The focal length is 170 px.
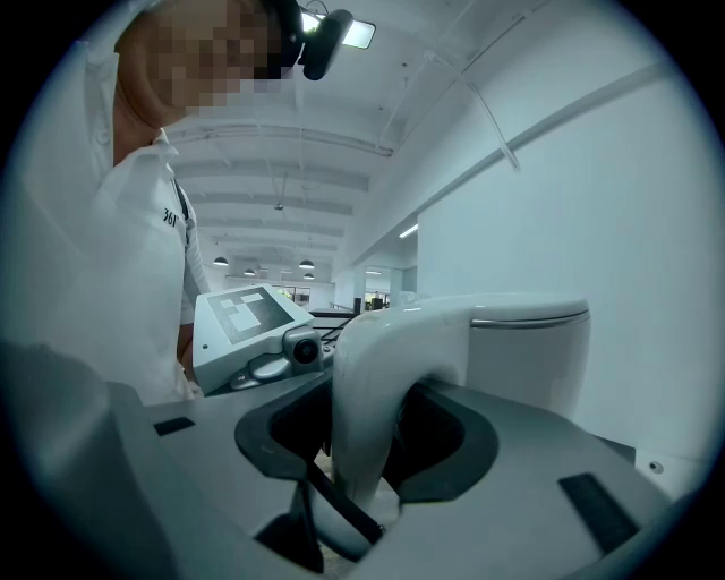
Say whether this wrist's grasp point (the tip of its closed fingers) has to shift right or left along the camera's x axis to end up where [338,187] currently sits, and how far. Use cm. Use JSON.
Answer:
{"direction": "left", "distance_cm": 55.4}

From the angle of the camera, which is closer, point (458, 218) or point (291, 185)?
point (458, 218)

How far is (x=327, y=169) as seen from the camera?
276.5 cm

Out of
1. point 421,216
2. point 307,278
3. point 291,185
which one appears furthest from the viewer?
point 307,278

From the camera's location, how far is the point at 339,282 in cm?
512.6

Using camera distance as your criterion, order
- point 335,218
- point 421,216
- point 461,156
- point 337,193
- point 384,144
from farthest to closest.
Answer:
point 335,218 > point 337,193 > point 384,144 > point 421,216 > point 461,156

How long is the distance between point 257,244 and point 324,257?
7.150 ft

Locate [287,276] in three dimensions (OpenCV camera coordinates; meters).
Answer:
(-2.515, -0.382, 5.240)

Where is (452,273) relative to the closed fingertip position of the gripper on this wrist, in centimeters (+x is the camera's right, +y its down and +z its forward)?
(62.9, -16.1, 102.2)

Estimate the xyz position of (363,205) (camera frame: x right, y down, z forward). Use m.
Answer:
(-0.035, -1.768, 3.409)

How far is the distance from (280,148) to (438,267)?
10.062 feet

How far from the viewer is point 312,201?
12.664ft

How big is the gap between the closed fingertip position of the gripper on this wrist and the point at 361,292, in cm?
462.4

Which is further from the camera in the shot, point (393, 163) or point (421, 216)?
point (393, 163)

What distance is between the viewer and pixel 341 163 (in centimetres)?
259.9

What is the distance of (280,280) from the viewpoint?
523.5 centimetres

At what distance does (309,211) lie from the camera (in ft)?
13.62

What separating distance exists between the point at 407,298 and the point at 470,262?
1.593 feet

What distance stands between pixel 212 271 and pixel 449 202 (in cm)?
676.0

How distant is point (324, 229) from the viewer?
198.06 inches

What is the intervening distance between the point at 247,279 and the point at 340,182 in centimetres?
440.1

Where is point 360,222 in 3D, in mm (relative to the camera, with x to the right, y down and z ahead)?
(-83, -1397, 3458)

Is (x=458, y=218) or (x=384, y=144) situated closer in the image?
(x=458, y=218)

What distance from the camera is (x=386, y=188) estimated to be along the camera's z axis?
225.0cm

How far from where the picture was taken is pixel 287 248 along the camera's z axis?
501.4 cm

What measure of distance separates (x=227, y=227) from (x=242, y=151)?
9.929ft
